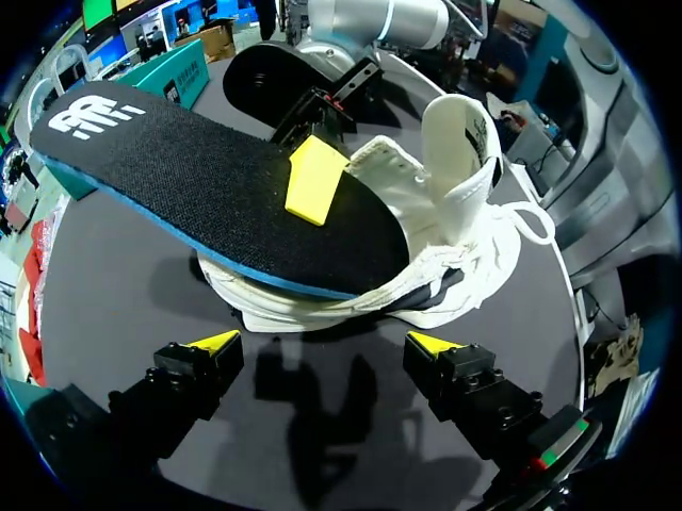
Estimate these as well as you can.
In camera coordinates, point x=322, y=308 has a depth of 117 millimetres.
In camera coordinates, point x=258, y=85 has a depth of 130 millimetres.
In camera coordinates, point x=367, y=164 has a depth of 118 millimetres.
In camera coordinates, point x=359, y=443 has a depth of 141 millimetres.
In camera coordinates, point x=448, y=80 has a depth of 1971 millimetres.
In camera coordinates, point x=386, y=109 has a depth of 347 millimetres.
